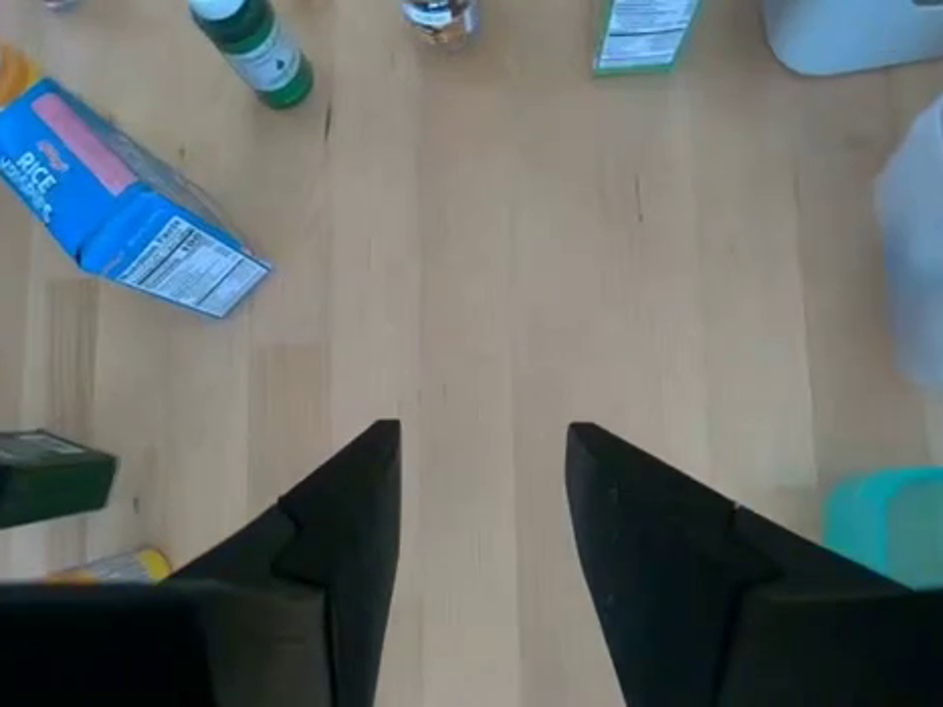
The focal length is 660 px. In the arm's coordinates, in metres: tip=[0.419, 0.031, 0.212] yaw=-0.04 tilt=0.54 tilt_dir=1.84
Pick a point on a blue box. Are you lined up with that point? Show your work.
Blue box: pixel (130, 215)
Where the gripper would land: (532, 442)
Offset right in the picture ≈ -0.142 m
Offset up in the picture ≈ 0.084 m
Picture right, in the arm's axes = (cos(yaw), sin(yaw)) = (cos(-0.04), sin(-0.04)) = (0.999, -0.040)
Picture up, in the arm's axes = (-sin(yaw), cos(yaw)) = (0.040, 0.999)
Move = offset right × picture right + offset up × picture up = -0.142 × (0.999, -0.040) + 0.084 × (0.040, 0.999) = (-0.138, 0.090) m
Target = tip + move = (0.419, 0.031) + (-0.138, 0.090) = (0.281, 0.121) m
Distance to move = √((-0.138)² + 0.090²) = 0.165 m
Lined up (within 0.02 m)? 0.165 ≥ 0.02, so no
